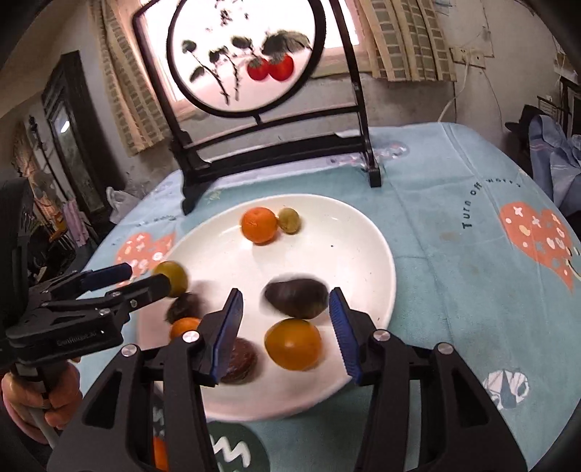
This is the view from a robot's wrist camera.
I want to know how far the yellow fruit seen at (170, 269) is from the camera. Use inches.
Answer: 7.8 in
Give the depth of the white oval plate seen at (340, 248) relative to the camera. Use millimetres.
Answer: 225 mm
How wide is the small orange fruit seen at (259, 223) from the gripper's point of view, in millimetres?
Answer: 43 mm
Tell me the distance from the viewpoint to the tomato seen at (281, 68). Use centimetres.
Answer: 26.0 cm
